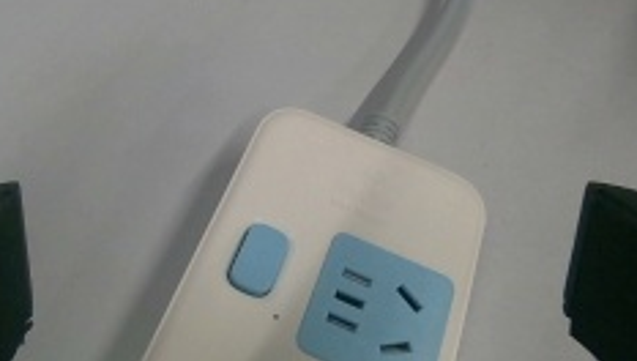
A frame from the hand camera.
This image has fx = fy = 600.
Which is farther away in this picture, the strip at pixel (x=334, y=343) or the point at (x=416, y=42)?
the point at (x=416, y=42)

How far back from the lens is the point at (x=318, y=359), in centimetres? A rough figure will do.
about 15 cm

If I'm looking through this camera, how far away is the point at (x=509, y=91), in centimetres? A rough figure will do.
about 24 cm

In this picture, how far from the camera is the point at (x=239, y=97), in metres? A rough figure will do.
about 0.21 m

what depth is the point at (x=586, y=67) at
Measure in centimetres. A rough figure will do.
about 26 cm

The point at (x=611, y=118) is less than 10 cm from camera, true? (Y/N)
N

